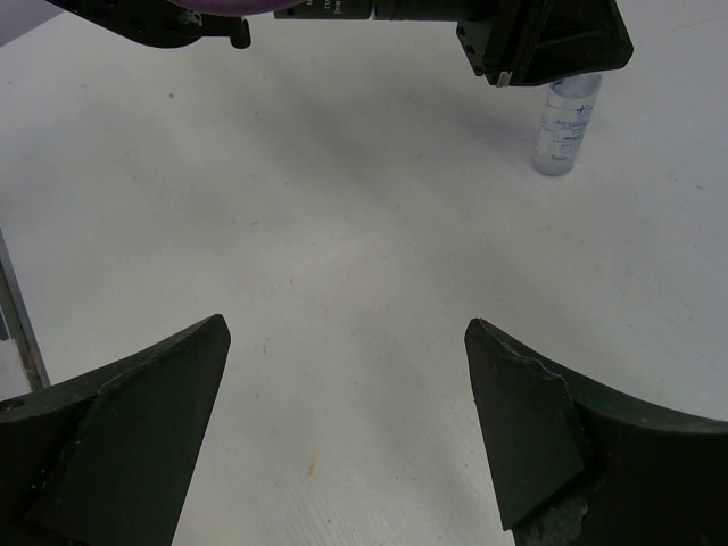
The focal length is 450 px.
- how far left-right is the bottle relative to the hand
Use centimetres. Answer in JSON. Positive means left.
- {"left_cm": -13.8}
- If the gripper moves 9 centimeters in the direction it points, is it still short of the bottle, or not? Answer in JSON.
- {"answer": true}
